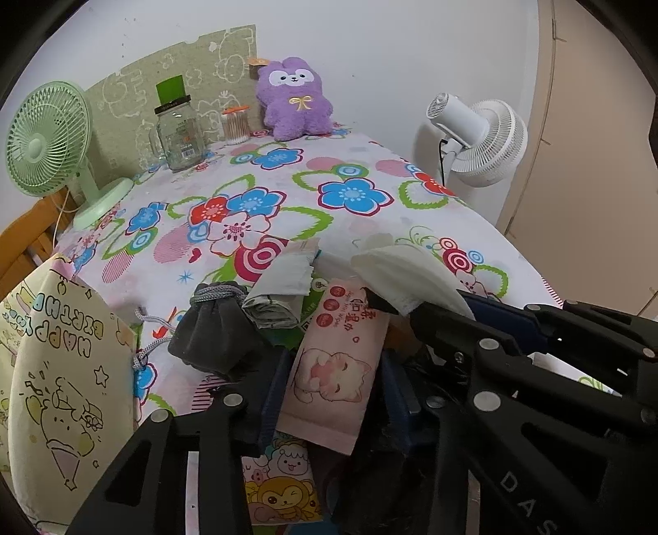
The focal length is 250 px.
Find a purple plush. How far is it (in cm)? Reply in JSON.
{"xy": [294, 99], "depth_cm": 37.4}
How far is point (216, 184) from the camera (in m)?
0.312
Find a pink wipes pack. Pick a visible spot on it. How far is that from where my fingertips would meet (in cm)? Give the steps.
Where the fingertips would meet: pixel (331, 353), depth ≈ 13.1 cm
Pink wipes pack: pixel (337, 371), depth ≈ 11.0 cm
Ahead = object depth - fingertip depth = 11.0 - 13.1 = -2.1 cm
Right of the fingertips ≈ 0.3 cm
Down from the fingertips ≈ 0.3 cm
Total distance = sqrt(ahead^2 + right^2 + down^2) = sqrt((-2.1)^2 + 0.3^2 + 0.3^2) = 2.1 cm
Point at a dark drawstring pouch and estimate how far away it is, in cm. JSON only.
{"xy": [214, 333], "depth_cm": 12.5}
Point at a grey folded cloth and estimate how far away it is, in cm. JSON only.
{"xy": [280, 296], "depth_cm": 12.1}
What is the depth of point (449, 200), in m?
0.260
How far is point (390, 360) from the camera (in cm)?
10.4
